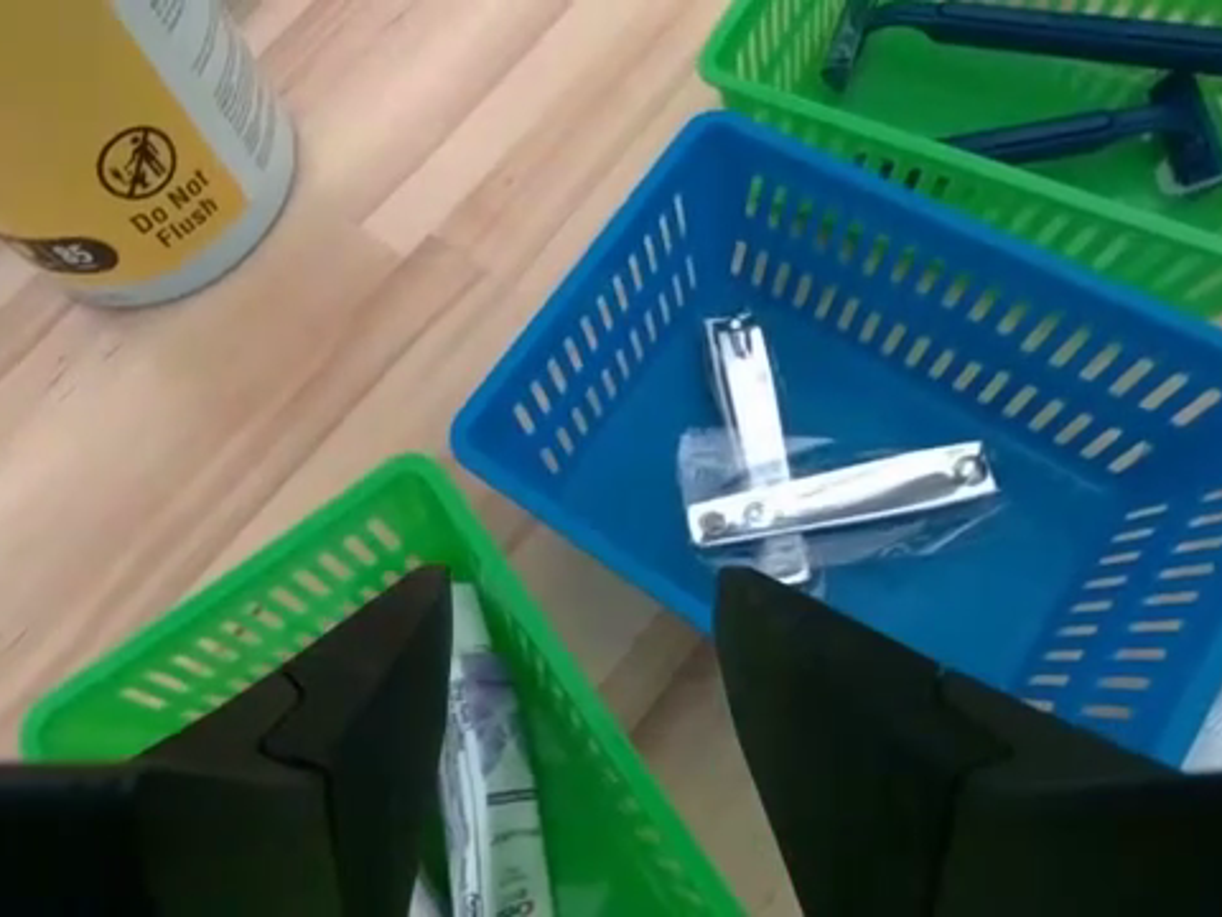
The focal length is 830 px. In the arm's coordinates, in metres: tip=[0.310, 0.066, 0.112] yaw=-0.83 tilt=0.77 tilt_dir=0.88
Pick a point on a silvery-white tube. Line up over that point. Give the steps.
Silvery-white tube: pixel (487, 778)
Where the gripper would land: (605, 685)
Offset right in the picture ≈ -0.028 m
Offset up in the picture ≈ -0.016 m
Picture right, in the arm's axes = (cos(yaw), sin(yaw)) = (cos(-0.83), sin(-0.83)) = (0.675, -0.738)
Picture up, in the arm's axes = (-sin(yaw), cos(yaw)) = (0.738, 0.675)
Move = offset right * picture right + offset up * picture up = -0.028 * (0.675, -0.738) + (-0.016) * (0.738, 0.675) = (-0.031, 0.010) m
Target = tip + move = (0.310, 0.066) + (-0.031, 0.010) = (0.279, 0.076) m
Length of the move = sqrt((-0.031)^2 + 0.010^2) = 0.033 m
Lined up before moving (within 0.02 m)? 0.033 >= 0.02, so no
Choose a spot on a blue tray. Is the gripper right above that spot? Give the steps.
Blue tray: pixel (950, 340)
Where the gripper would land: (605, 685)
Offset right in the picture ≈ 0.092 m
Offset up in the picture ≈ 0.088 m
Picture right, in the arm's axes = (cos(yaw), sin(yaw)) = (cos(-0.83), sin(-0.83)) = (0.675, -0.738)
Picture up, in the arm's axes = (-sin(yaw), cos(yaw)) = (0.738, 0.675)
Move = offset right * picture right + offset up * picture up = 0.092 * (0.675, -0.738) + 0.088 * (0.738, 0.675) = (0.127, -0.008) m
Target = tip + move = (0.310, 0.066) + (0.127, -0.008) = (0.437, 0.058) m
Length of the move = sqrt(0.127^2 + (-0.008)^2) = 0.127 m
Lined up (within 0.02 m)? 0.127 >= 0.02, so no
